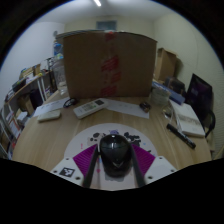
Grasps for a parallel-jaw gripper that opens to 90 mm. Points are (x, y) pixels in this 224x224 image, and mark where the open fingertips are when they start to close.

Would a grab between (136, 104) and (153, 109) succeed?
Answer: Yes

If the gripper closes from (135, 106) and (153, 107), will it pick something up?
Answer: Yes

